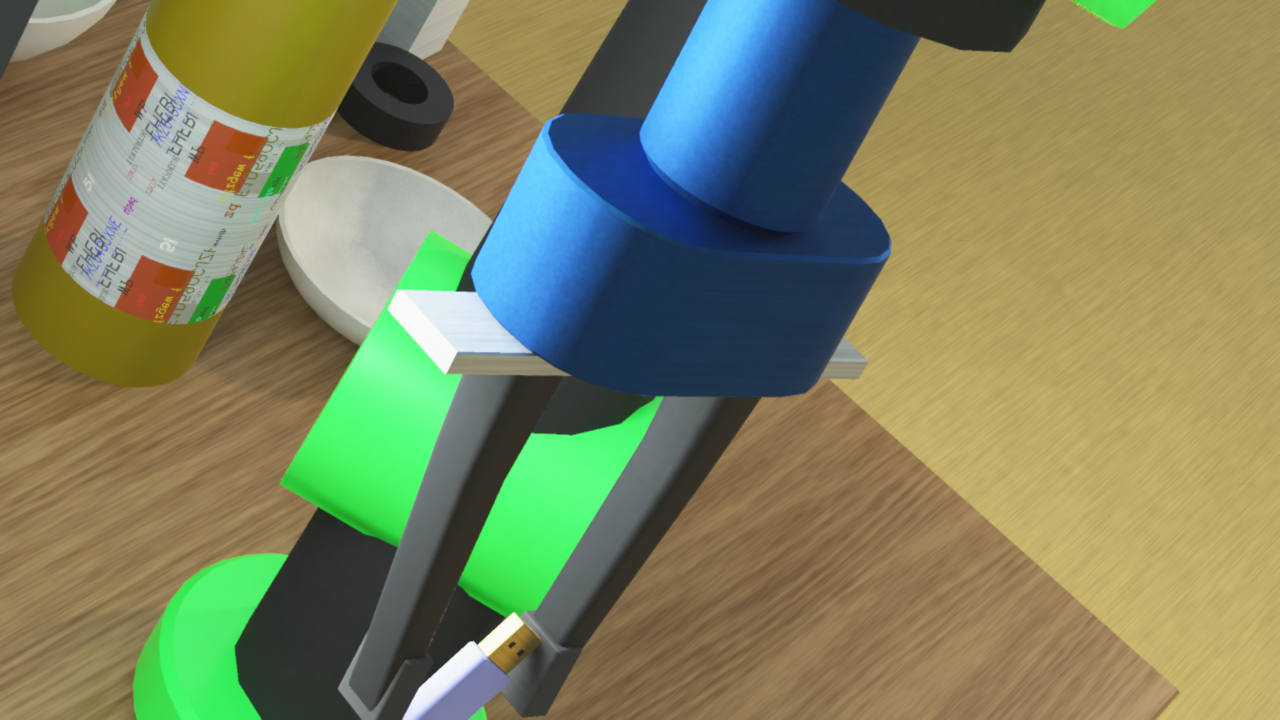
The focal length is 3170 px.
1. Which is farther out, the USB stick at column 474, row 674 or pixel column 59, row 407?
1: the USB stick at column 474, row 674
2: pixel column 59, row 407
2
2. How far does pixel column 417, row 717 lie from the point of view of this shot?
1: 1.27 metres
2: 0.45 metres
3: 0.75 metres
3
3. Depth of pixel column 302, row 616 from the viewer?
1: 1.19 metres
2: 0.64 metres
1
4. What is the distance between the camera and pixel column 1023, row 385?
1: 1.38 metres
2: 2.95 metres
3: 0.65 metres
2
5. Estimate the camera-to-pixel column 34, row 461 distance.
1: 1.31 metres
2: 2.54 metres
1
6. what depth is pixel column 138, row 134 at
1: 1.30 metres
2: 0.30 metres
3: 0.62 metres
1
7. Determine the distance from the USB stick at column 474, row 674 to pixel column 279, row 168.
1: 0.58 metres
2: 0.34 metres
1
